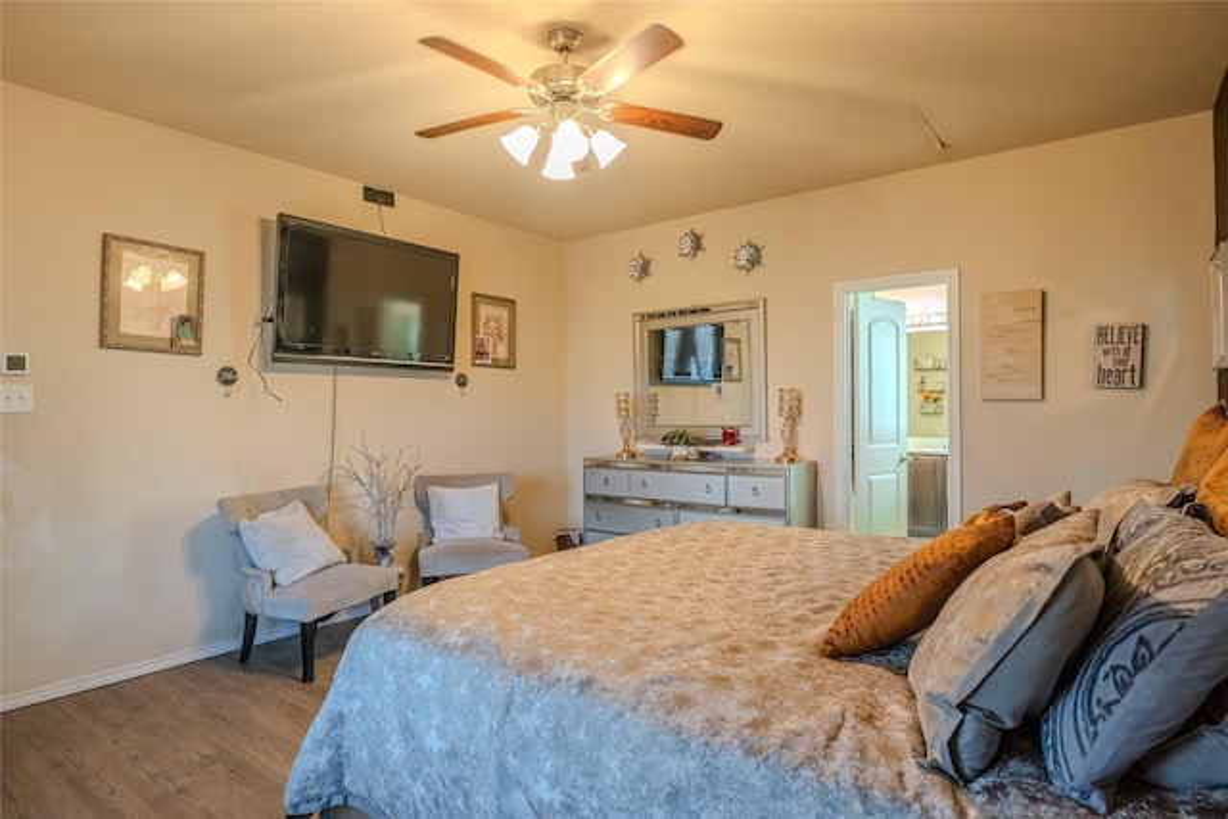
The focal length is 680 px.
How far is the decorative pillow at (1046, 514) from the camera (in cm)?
174.5
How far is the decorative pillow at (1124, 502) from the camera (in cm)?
185.4
